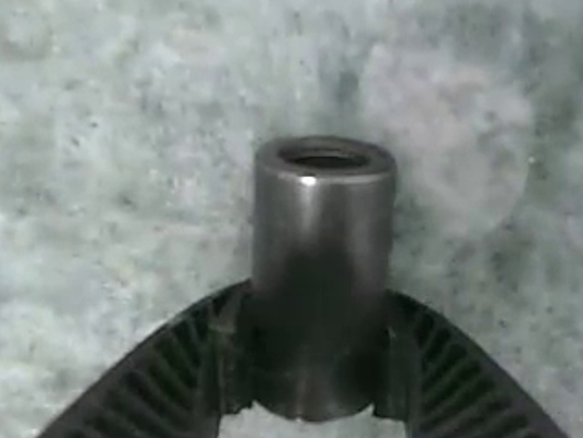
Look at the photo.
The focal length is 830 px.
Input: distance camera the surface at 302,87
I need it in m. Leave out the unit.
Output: 0.127
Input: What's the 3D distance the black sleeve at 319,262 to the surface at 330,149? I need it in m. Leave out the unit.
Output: 0.020
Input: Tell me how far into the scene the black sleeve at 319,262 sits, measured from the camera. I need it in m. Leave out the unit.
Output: 0.110
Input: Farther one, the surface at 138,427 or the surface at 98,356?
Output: surface at 98,356
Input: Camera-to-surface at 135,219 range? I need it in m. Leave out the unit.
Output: 0.133
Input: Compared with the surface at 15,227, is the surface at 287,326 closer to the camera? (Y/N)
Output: Y
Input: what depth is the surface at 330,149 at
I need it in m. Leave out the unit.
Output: 0.123
